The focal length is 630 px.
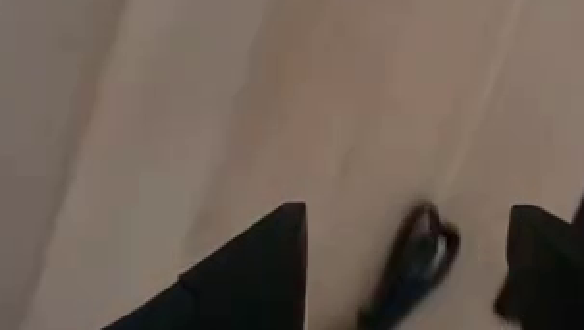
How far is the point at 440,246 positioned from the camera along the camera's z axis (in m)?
0.260

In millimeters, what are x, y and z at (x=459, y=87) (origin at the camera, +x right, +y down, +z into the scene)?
(68, -31, 246)

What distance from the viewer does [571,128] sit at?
0.256 meters

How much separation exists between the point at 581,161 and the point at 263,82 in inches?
5.57

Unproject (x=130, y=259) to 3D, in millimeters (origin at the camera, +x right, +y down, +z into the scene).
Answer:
(-61, 36, 250)

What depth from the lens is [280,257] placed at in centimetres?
8.4

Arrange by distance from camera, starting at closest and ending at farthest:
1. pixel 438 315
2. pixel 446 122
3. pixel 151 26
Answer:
pixel 151 26
pixel 446 122
pixel 438 315

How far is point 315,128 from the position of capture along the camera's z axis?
0.802 ft

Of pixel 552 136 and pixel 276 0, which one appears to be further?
pixel 552 136

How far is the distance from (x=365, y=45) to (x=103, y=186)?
112mm

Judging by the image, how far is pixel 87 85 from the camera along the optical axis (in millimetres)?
232

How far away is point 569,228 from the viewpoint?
0.090 m

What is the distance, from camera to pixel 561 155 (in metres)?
0.259

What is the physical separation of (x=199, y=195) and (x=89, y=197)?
40 mm

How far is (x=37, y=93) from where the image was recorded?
0.756ft

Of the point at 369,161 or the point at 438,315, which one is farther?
the point at 438,315

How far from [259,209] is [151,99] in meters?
0.059
